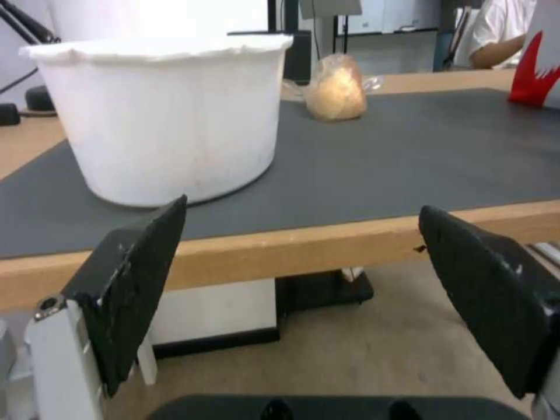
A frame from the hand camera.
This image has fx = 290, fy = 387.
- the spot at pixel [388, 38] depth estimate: 2.839 metres
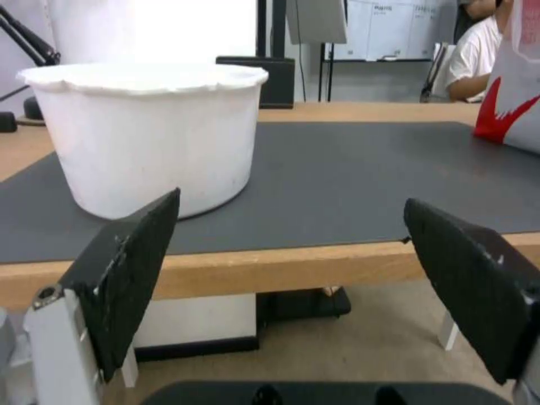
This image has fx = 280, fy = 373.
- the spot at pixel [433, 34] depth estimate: 2.802 metres
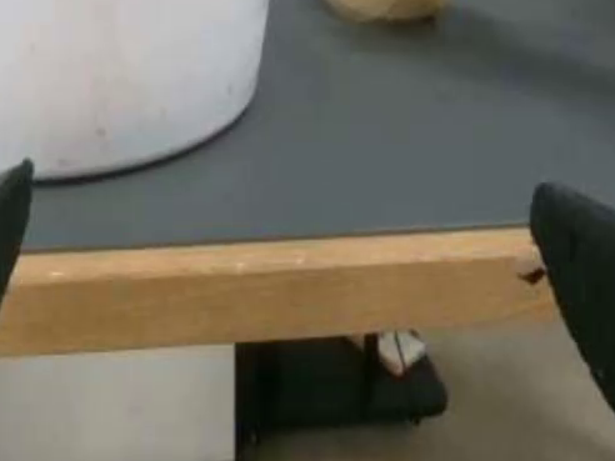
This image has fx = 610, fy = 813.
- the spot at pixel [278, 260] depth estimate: 0.214 metres
